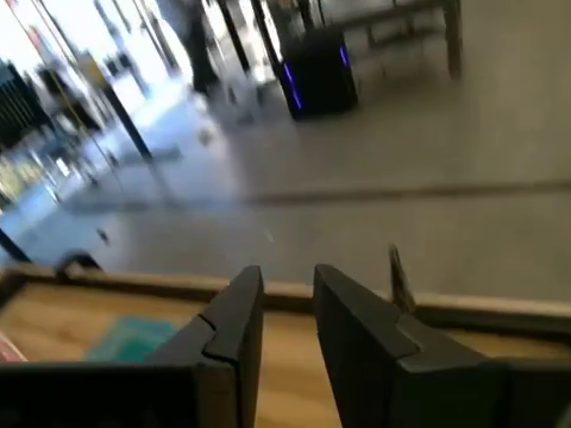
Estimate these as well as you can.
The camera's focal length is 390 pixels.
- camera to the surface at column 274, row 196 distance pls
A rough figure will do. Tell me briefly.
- Maybe 228 centimetres.
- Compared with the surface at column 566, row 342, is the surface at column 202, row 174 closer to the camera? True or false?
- False
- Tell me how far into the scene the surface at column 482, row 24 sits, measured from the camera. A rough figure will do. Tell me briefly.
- About 324 centimetres from the camera.
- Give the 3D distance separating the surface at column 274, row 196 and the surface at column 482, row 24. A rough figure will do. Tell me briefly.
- About 238 centimetres, straight-line.
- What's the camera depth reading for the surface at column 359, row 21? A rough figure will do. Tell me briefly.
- Maybe 258 centimetres.
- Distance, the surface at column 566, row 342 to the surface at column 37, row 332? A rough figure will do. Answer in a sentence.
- My estimate is 67 centimetres.
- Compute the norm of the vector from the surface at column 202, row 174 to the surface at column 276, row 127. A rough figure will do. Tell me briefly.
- roughly 67 centimetres
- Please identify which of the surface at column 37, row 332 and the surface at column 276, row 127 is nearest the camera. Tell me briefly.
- Going with the surface at column 37, row 332.
